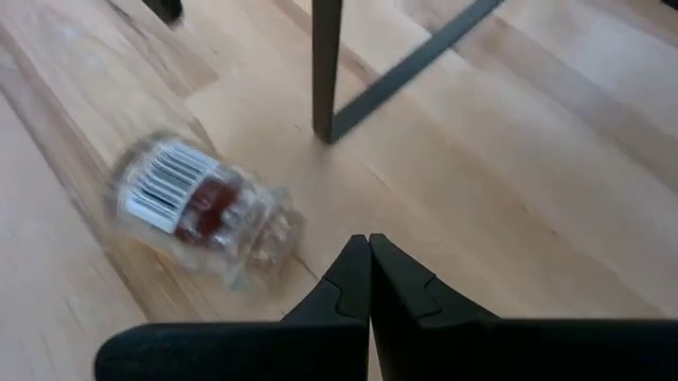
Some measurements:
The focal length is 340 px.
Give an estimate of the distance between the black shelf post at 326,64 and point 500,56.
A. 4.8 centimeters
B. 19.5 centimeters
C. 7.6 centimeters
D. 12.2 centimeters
D. 12.2 centimeters
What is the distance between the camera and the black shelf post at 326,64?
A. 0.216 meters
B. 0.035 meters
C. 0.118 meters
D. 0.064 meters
C. 0.118 meters
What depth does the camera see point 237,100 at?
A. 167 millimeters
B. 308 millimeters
A. 167 millimeters
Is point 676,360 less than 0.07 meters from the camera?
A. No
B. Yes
B. Yes
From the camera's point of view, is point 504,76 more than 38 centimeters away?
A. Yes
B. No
B. No
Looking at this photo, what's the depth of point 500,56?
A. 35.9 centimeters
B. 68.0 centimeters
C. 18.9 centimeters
C. 18.9 centimeters
